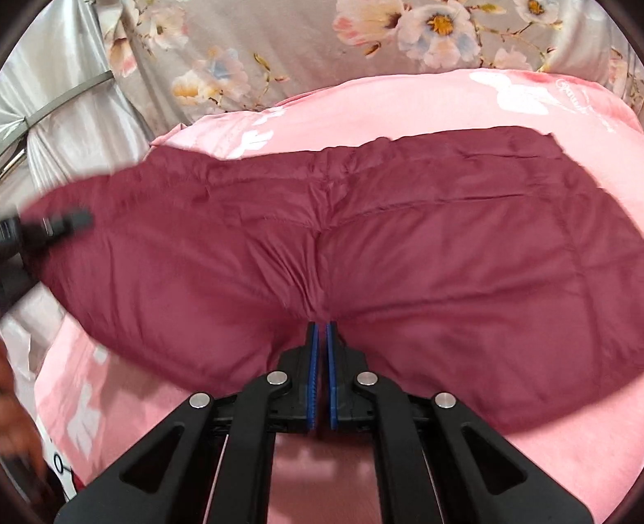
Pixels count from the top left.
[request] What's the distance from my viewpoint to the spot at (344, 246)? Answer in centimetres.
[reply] 15.2 cm
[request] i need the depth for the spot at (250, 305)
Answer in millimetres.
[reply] 137 mm
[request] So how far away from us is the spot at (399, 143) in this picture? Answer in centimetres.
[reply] 20.1 cm
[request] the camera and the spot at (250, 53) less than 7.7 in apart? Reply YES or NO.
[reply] NO
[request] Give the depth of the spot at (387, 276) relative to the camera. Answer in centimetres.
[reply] 13.0 cm
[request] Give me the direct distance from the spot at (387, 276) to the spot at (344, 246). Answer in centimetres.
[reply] 3.5 cm
